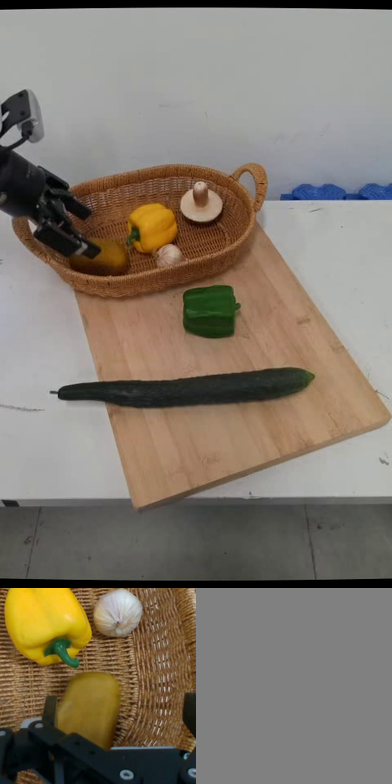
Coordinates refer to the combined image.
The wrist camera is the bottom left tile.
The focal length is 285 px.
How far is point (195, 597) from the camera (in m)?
0.250
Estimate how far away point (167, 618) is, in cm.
28.3
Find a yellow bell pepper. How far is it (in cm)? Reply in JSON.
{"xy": [44, 618], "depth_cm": 24.9}
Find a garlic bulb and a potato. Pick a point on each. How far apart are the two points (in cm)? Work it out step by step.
Garlic bulb: at (117, 612), depth ≈ 27.9 cm
Potato: at (89, 706), depth ≈ 26.2 cm
Offset across the image ≈ 9.5 cm
Depth offset = 27.9 − 26.2 = 1.7 cm
Distance = √(offset across the image² + depth offset²) = √(9.5² + 1.7²) = 9.7 cm
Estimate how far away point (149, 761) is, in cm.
10.9
